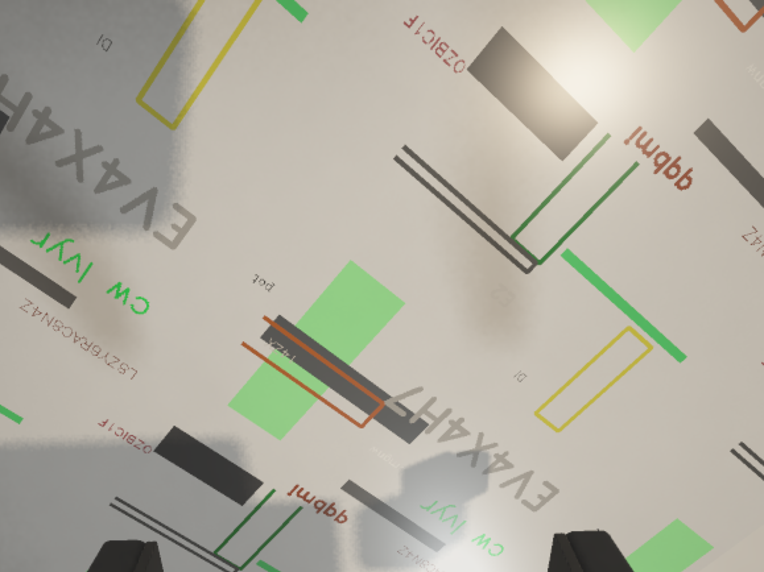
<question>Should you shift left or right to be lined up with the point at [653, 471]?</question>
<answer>Right.</answer>
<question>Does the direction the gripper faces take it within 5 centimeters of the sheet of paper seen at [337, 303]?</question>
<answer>Yes.</answer>
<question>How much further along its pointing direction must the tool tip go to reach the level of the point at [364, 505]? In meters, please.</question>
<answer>0.031 meters.</answer>
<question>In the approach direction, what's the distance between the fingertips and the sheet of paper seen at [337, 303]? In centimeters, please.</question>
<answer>3.3 centimeters.</answer>
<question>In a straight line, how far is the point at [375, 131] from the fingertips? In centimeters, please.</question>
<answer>8.1 centimeters.</answer>
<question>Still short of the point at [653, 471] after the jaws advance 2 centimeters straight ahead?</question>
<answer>Yes.</answer>
